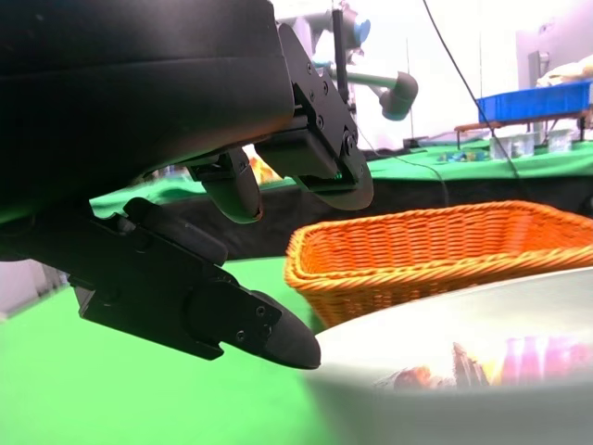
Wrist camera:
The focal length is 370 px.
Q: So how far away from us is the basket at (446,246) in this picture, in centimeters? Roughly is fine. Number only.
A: 44
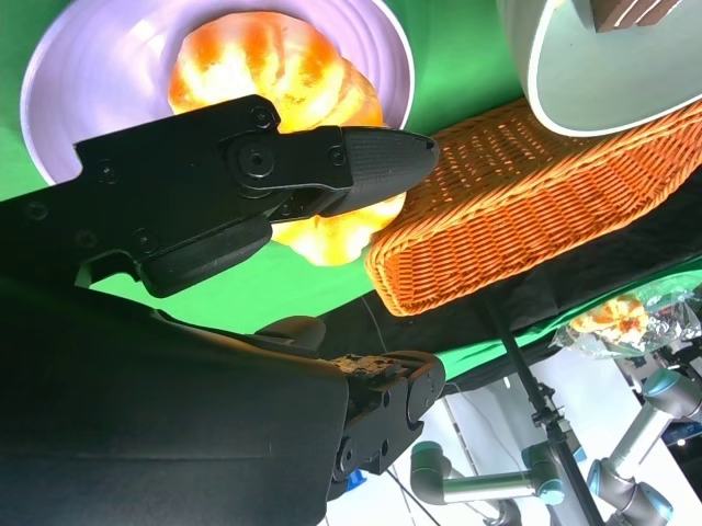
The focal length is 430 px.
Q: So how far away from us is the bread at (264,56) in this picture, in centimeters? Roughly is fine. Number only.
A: 18
